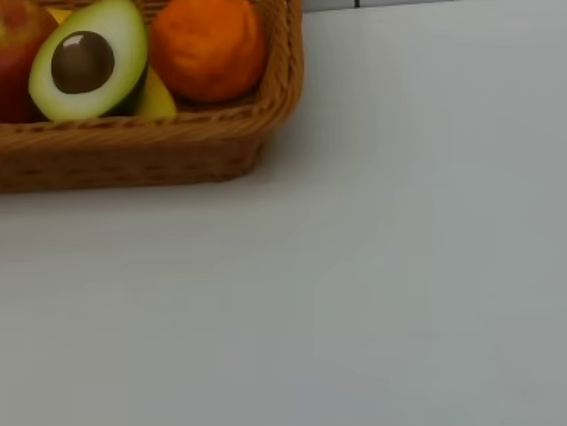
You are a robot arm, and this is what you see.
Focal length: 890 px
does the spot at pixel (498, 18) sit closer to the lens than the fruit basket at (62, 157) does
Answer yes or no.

No

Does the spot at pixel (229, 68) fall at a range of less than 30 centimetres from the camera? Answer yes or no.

No

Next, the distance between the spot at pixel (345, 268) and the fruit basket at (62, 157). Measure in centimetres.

17.7 centimetres

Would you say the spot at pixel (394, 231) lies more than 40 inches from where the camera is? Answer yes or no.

No

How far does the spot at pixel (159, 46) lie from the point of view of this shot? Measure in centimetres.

I'd say 57.3 centimetres.

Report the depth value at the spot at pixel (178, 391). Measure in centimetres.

Somewhere near 45.3 centimetres.

